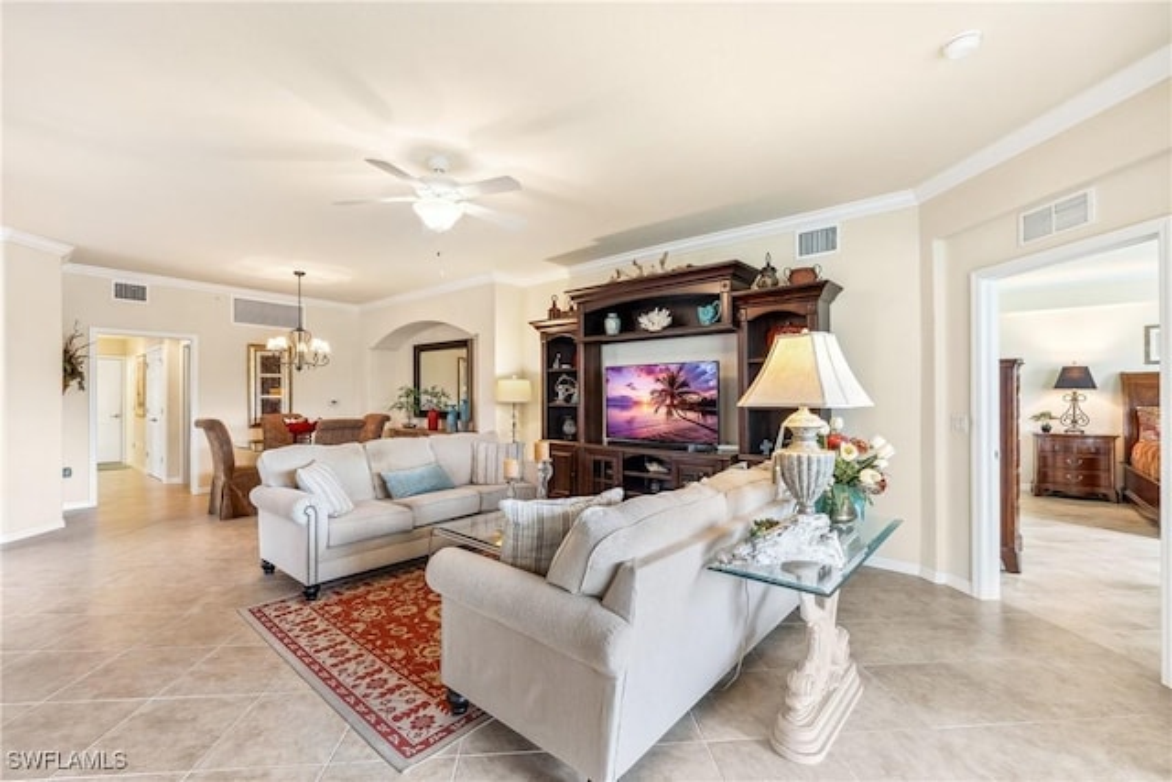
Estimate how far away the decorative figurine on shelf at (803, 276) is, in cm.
387.9
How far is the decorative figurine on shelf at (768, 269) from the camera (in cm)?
407.4
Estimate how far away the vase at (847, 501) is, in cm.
235.0
